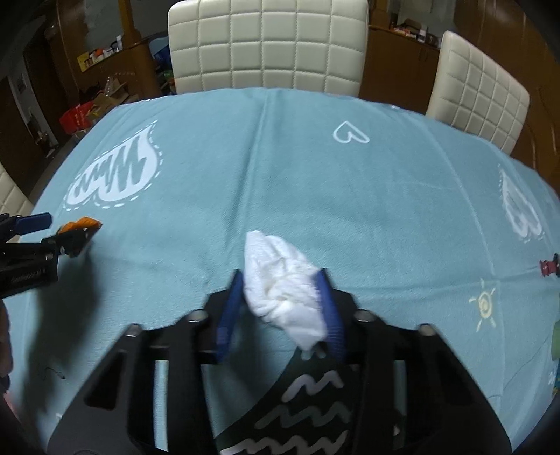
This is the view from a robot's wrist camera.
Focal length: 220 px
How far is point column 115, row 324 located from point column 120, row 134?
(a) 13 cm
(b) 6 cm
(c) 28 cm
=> c
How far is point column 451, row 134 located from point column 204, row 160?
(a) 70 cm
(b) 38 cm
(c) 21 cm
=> b
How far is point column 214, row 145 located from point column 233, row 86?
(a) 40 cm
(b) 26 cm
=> b
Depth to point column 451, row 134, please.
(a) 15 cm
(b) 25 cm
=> b
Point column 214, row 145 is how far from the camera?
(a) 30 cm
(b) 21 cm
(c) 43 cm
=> b
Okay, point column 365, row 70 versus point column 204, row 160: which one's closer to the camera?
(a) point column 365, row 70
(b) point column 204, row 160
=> b
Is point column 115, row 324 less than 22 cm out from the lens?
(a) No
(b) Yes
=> b
